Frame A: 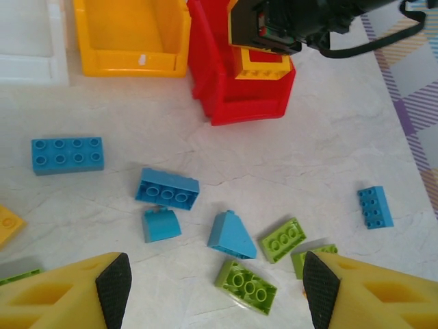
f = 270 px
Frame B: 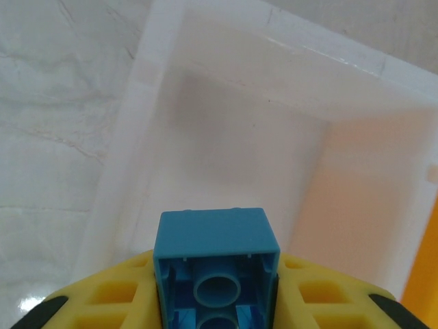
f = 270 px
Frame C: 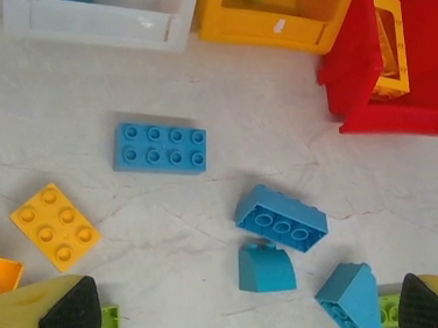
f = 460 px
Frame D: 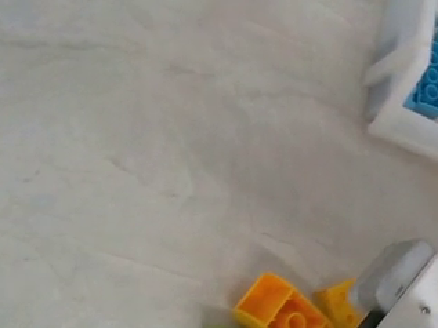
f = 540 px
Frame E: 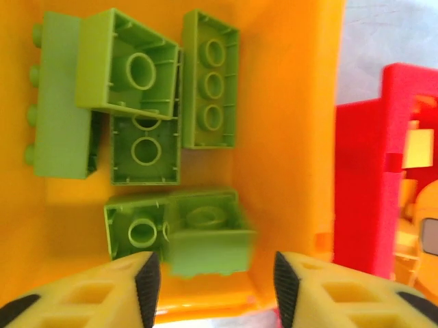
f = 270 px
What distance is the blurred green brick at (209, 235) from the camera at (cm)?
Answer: 11.1 cm.
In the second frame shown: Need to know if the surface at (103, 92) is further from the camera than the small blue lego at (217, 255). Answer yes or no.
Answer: Yes
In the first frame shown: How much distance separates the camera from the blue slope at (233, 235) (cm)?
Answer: Maybe 29.5 cm.
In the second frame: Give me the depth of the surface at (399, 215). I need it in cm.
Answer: About 10.4 cm from the camera.
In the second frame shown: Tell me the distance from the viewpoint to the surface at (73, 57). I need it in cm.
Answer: 15.3 cm from the camera.
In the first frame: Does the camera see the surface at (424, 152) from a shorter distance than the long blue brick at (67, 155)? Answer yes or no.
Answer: No
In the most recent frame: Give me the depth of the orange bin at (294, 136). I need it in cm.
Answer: Roughly 9.7 cm from the viewpoint.
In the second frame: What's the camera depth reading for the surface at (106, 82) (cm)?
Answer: The depth is 15.6 cm.
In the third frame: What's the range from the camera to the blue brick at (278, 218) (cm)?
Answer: It's 34.4 cm away.
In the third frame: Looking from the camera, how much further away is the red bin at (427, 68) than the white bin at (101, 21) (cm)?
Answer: Depth difference is 11.3 cm.
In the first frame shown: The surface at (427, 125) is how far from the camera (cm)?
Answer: That's 58.5 cm.
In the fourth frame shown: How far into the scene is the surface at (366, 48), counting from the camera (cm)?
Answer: Roughly 45.3 cm from the viewpoint.
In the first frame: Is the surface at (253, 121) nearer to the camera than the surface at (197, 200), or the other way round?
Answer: The surface at (197, 200) is closer to the camera.
